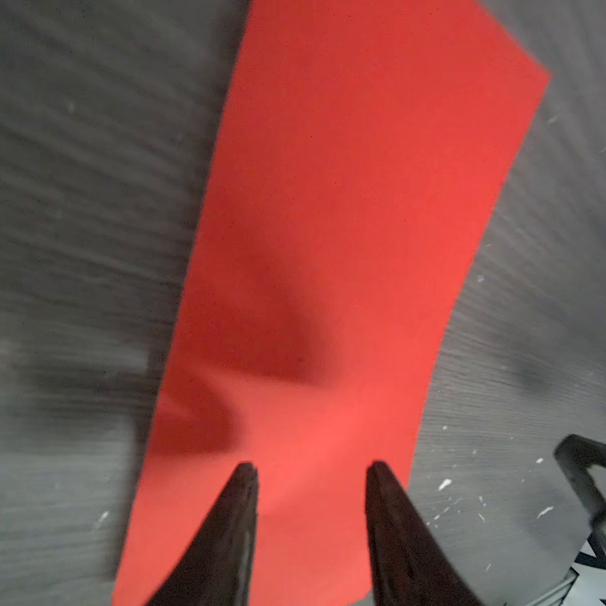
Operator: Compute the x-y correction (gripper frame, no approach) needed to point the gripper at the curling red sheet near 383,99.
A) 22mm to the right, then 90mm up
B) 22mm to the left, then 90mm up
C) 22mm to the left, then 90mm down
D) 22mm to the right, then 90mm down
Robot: A
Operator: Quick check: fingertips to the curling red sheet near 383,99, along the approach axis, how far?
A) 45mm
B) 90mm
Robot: A
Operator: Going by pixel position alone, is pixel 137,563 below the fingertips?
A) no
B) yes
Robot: B
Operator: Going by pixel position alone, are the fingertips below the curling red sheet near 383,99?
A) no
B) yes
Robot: B
